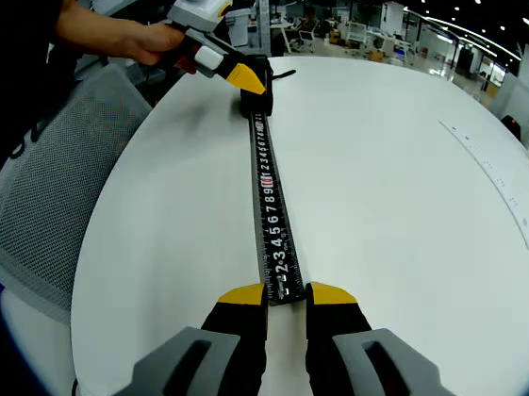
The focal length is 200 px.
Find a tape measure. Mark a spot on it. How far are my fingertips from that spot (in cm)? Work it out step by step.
Where the fingertips would meet: pixel (294, 277), depth ~ 12.5 cm
Tape measure: pixel (278, 261), depth ~ 12.3 cm
Ahead = object depth - fingertip depth = 12.3 - 12.5 = -0.2 cm
Right of the fingertips ~ -1.1 cm
Down from the fingertips ~ -1.3 cm
Distance = sqrt(ahead**2 + right**2 + down**2) = sqrt((-0.2)**2 + (-1.1)**2 + (-1.3)**2) = 1.7 cm
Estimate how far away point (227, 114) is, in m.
0.284
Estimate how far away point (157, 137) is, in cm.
25.4
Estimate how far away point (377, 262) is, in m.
0.137
